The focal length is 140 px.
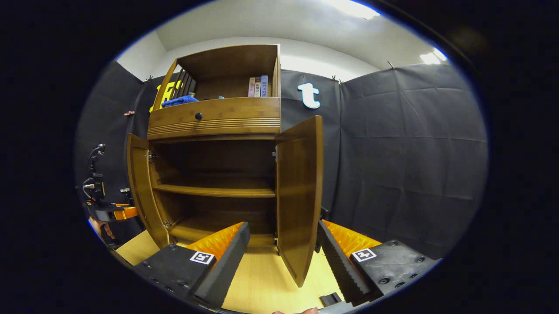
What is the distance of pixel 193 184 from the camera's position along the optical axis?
0.56 meters

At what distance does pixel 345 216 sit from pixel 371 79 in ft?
4.71

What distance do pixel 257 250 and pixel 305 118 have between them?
111.6cm

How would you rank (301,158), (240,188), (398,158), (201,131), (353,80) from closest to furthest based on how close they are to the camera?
(301,158) < (201,131) < (240,188) < (398,158) < (353,80)

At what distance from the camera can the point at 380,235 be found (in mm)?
713

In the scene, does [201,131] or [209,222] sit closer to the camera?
[201,131]

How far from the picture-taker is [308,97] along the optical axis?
109.4 centimetres

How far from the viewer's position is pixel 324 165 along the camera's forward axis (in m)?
1.18

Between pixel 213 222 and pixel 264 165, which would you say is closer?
pixel 213 222

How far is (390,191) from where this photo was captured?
73.2cm

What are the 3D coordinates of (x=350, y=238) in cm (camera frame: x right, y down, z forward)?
(5.9, 7.5, 9.1)

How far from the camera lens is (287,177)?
357mm

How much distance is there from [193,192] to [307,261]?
0.47 metres

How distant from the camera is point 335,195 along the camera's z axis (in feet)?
4.00

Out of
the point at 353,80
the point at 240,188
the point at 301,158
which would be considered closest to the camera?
the point at 301,158

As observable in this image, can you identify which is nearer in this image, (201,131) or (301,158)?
(301,158)

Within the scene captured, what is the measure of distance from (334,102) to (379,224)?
1285 mm

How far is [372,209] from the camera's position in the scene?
84.3cm

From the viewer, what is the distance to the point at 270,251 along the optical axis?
1.817ft

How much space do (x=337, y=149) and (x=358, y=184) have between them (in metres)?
0.41

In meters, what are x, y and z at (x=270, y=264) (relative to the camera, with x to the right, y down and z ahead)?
(-0.046, 0.519, 0.455)

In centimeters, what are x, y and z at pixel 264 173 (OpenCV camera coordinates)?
(-10.1, 9.5, 89.4)

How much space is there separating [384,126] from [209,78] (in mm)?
1336
